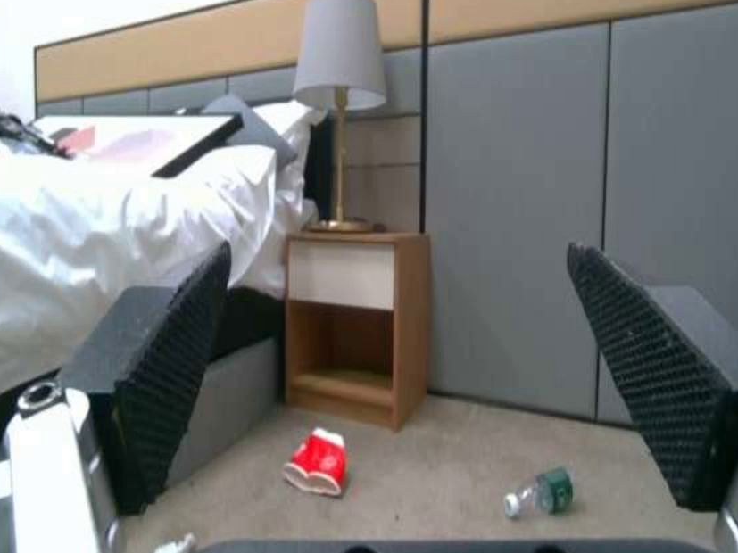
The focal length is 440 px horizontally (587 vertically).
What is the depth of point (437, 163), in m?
1.387
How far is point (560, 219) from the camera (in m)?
1.239
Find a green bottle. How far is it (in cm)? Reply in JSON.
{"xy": [541, 493], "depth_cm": 85.1}
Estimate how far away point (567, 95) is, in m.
1.225
